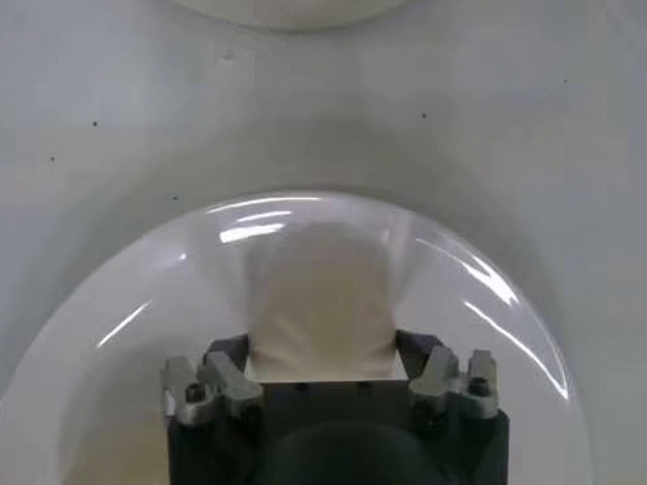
Question: What's the as-the-crow-flies distance from the spot at 148,137 to the plate at 154,303 in centimetres? Return JSON.
Answer: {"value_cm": 9.4}

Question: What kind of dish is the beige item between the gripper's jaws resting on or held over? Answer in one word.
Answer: Plate

Question: What's the distance to the spot at 36,249 from the camera position in centimetres? Return JSON.
Answer: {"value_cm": 23.4}

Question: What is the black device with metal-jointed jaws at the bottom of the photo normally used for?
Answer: It is used for gripping and moving objects.

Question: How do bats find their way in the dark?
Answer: Many bats make high-pitched calls and listen for the echoes.

Question: From this vantage point, how far off is the plate at 154,303 in centimetres? Return JSON.
Answer: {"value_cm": 22.9}

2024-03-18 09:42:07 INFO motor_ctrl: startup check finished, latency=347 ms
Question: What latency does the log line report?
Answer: 347 ms

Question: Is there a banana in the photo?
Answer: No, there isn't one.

